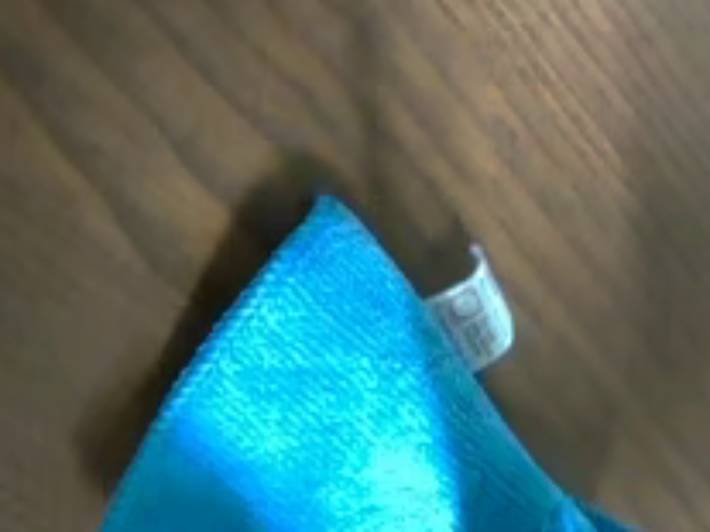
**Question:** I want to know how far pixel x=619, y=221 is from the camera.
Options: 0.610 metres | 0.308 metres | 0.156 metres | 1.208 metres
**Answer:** 0.308 metres

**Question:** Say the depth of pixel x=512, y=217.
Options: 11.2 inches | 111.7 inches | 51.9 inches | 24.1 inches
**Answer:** 11.2 inches

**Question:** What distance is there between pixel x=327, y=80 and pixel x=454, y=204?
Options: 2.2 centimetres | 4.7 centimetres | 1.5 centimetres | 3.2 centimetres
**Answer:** 4.7 centimetres

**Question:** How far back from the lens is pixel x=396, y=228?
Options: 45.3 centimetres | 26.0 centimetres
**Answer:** 26.0 centimetres

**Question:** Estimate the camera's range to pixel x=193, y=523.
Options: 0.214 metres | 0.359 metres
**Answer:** 0.214 metres

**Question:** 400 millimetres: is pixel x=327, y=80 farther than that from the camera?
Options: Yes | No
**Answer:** No

